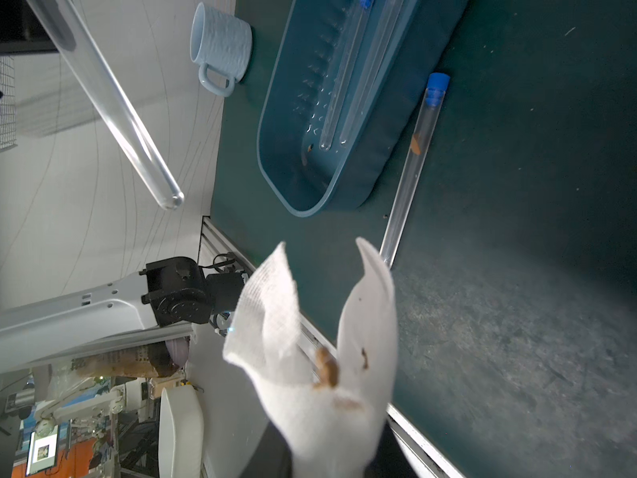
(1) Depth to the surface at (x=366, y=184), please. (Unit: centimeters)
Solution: 25.1 centimeters.
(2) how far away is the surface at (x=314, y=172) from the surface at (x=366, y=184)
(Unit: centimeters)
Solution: 9.8 centimeters.
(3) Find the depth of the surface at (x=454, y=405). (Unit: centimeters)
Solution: 20.4 centimeters.
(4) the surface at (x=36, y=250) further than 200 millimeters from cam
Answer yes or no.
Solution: Yes.
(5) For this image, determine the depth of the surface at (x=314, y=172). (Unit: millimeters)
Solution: 331 millimeters.
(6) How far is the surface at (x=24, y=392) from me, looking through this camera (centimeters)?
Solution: 66.6 centimeters.
